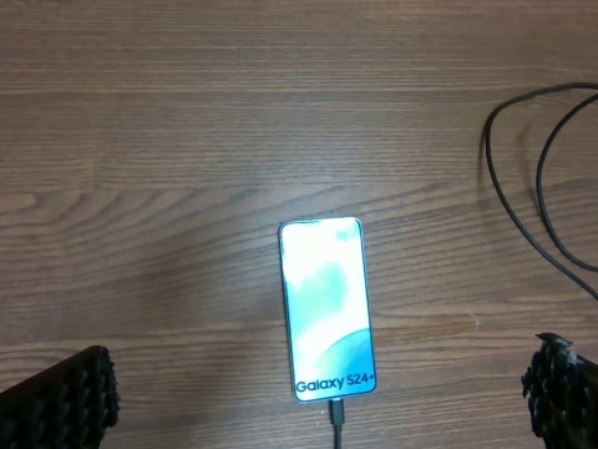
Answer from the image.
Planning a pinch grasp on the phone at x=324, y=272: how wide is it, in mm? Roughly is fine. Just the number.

73

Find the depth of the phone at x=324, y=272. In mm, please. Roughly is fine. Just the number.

365

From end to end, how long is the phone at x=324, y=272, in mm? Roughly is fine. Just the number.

156

